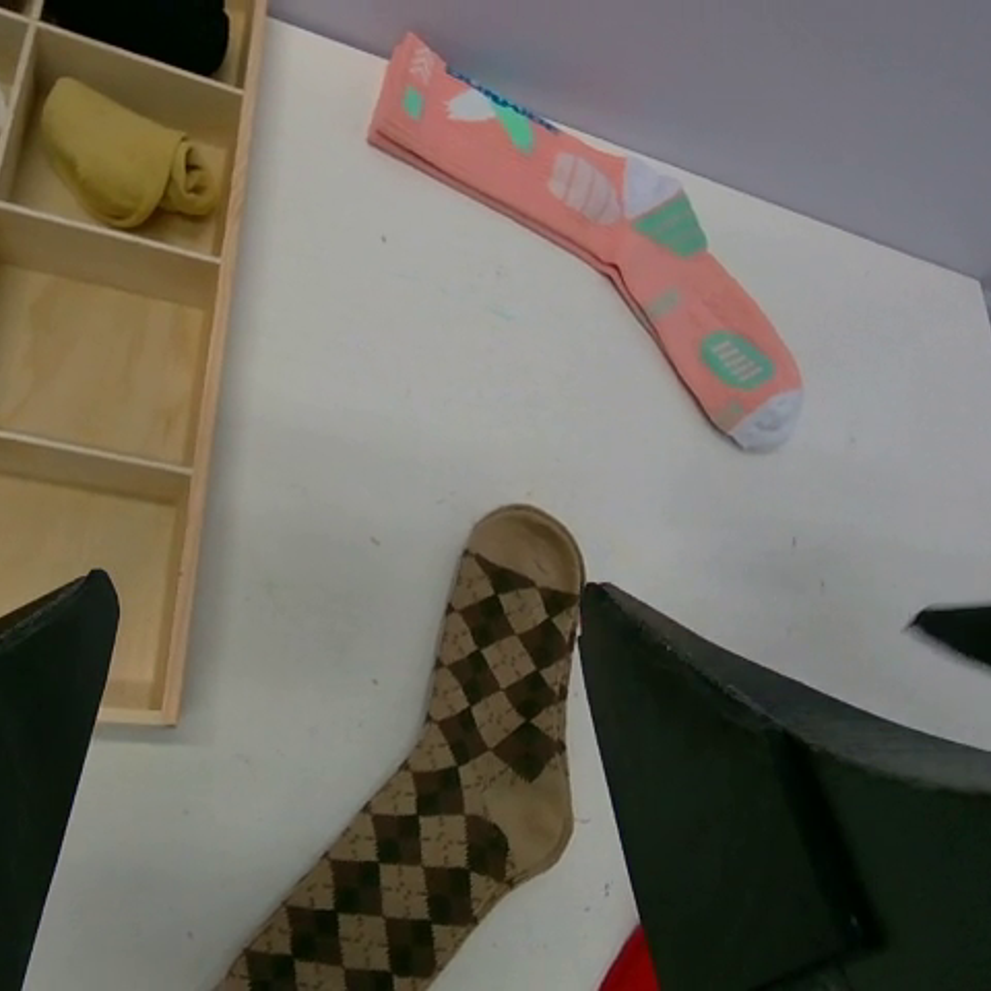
- In this image, how far are the gripper's fingertips from the red sock? In metres, please.
- 0.381 meters
